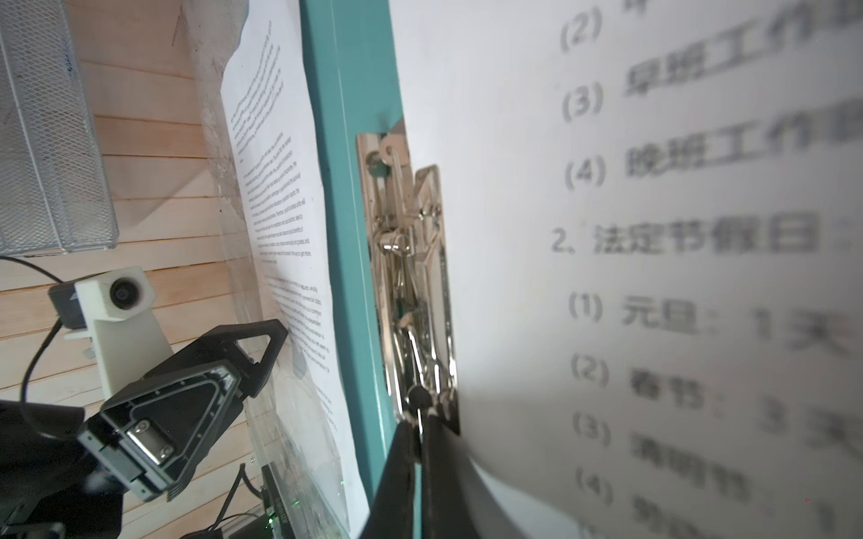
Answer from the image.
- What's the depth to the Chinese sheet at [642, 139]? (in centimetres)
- It's roughly 4.1 cm from the lens.
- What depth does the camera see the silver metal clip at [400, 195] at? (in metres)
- The silver metal clip at [400, 195] sits about 0.086 m away.
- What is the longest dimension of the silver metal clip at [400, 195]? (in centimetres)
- It's 7.5 cm long.
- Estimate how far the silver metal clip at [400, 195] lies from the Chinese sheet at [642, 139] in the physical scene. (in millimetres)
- My estimate is 57 mm.
